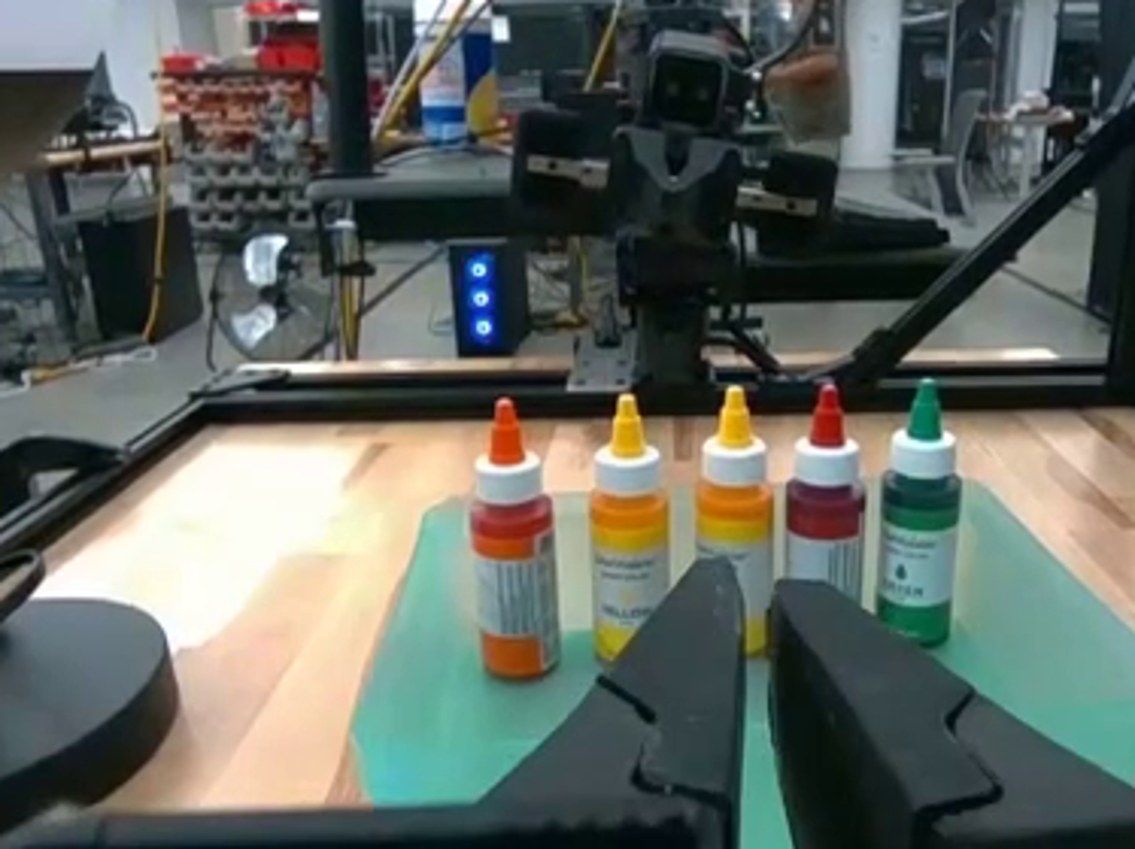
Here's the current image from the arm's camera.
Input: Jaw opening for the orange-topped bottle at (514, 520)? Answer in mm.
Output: ~35 millimetres
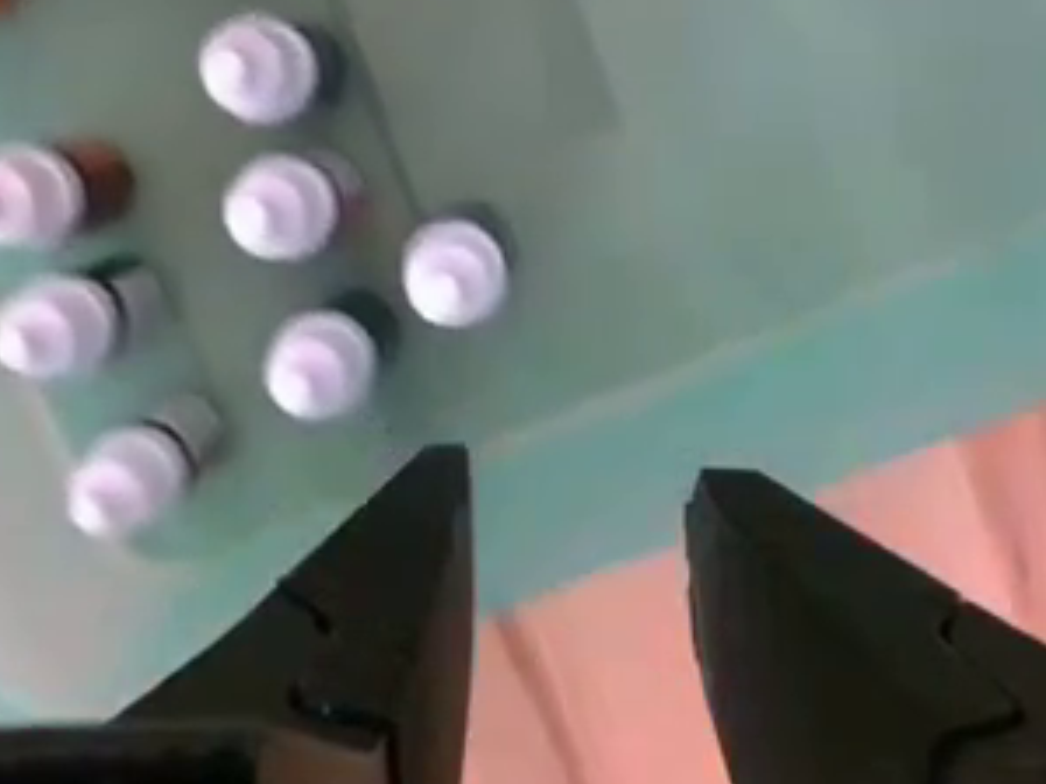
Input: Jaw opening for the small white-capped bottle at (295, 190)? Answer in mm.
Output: ~19 millimetres
